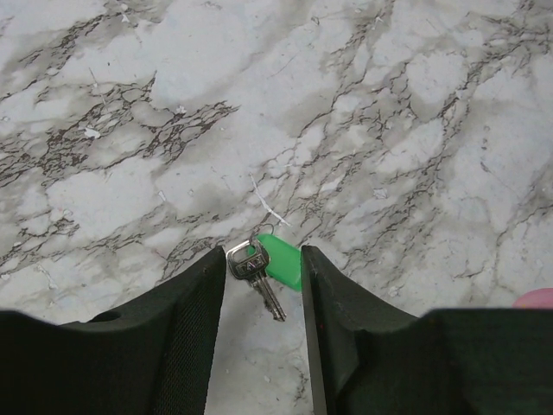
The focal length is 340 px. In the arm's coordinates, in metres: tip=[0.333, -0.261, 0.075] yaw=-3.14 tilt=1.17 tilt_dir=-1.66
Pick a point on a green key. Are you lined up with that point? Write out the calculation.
Green key: at (278, 261)
Going straight down, the gripper lands at: (245, 269)
Offset right in the image ≈ 0.020 m
Offset up in the image ≈ 0.005 m
Image right, in the arm's axes = (cos(yaw), sin(yaw)) = (cos(-3.14), sin(-3.14)) = (-1.000, -0.002)
Image up, in the arm's axes = (-sin(yaw), cos(yaw)) = (0.002, -1.000)
Move = offset right × image right + offset up × image up = 0.020 × (-1.000, -0.002) + 0.005 × (0.002, -1.000) = (-0.020, -0.005) m
New position = tip + move = (0.333, -0.261) + (-0.020, -0.005) = (0.313, -0.266) m
Distance to move = √((-0.020)² + (-0.005)²) = 0.021 m
Lined up (within 0.02 m)? 0.021 ≥ 0.02, so no
